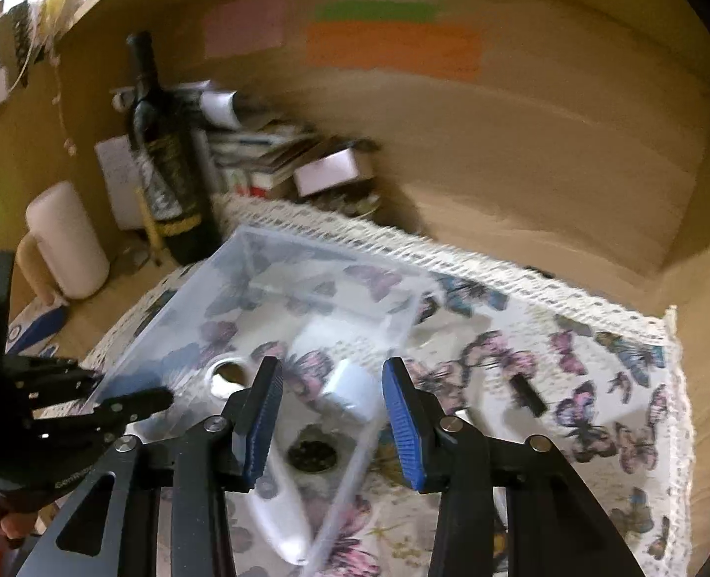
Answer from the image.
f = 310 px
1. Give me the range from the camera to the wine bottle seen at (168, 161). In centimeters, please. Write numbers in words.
Twenty-five centimetres
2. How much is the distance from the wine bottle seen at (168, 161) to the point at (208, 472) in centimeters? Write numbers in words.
Thirty centimetres
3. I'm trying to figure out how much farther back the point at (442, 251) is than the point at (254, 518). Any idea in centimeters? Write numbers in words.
Seventeen centimetres
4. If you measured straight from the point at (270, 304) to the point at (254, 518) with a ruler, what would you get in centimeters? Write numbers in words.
Nineteen centimetres
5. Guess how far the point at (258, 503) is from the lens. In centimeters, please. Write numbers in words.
Fourteen centimetres
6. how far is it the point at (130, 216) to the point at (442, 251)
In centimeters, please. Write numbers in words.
Forty-three centimetres
